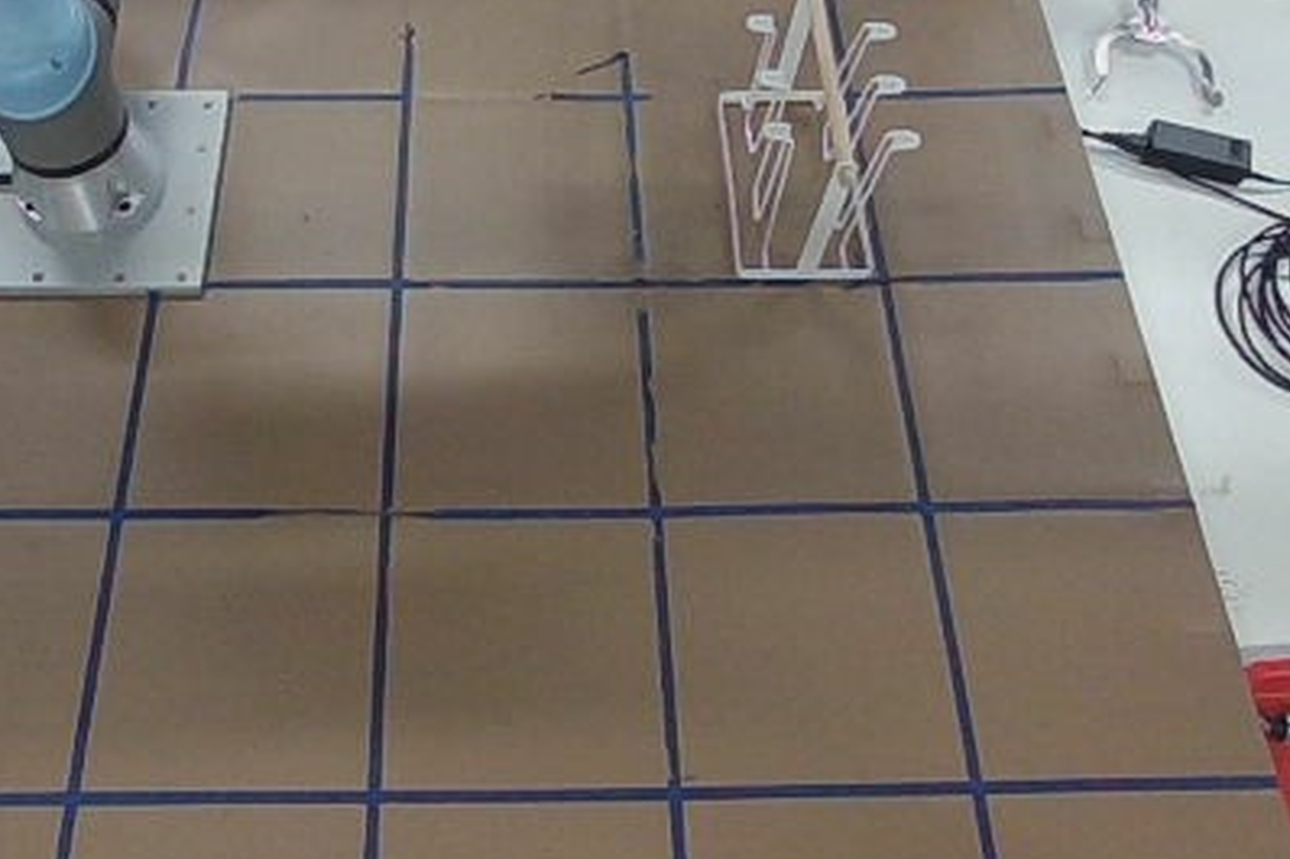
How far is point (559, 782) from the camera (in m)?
0.95
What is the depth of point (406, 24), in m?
1.35
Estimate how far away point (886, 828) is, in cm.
92.9
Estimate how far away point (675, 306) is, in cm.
116.4
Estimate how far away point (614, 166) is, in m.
1.25
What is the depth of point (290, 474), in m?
1.08
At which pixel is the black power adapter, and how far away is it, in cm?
(1181, 141), 132.4 cm
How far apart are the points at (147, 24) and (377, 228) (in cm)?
39.4
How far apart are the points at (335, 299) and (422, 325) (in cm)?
9.2
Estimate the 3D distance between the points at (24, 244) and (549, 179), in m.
0.53
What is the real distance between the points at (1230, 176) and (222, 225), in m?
1.09
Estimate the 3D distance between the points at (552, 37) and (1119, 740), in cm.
88.2
